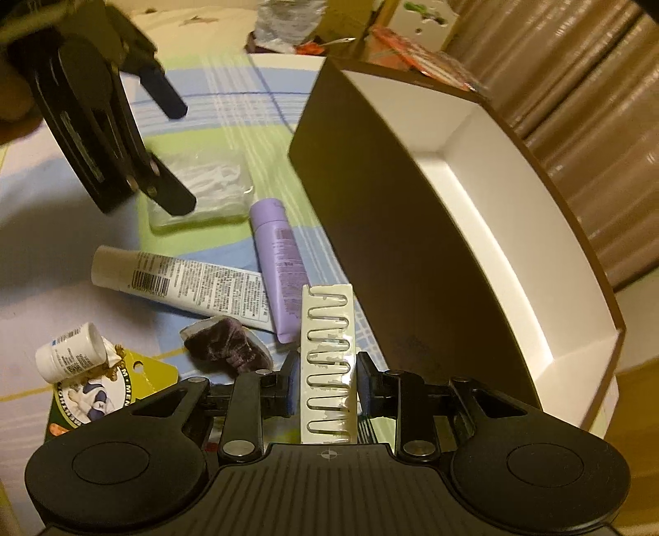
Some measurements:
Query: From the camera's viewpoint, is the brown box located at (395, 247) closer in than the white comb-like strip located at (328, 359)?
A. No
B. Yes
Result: A
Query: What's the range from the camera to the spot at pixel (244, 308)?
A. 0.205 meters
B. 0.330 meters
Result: A
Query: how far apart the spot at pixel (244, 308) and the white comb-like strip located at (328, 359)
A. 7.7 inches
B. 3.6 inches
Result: B
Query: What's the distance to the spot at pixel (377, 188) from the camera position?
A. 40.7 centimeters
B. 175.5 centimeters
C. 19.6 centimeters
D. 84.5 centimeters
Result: C
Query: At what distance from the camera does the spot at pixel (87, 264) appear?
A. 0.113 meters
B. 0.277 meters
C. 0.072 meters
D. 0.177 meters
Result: D
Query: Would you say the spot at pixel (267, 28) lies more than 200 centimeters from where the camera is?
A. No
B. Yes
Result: A
